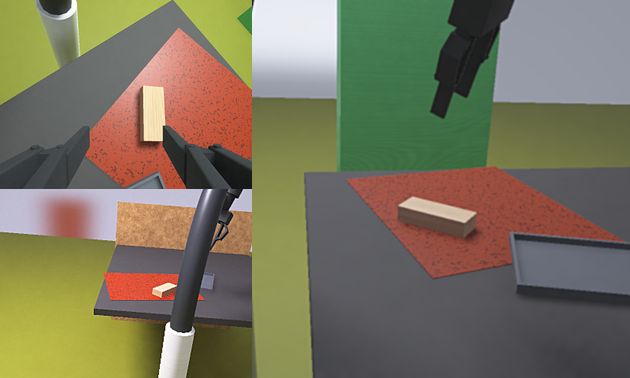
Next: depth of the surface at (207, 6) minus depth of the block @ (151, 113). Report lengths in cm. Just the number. 108.7
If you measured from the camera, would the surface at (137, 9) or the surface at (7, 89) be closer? surface at (7, 89)
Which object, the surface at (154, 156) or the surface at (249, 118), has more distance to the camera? surface at (249, 118)
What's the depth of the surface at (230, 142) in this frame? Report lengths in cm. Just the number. 43.0
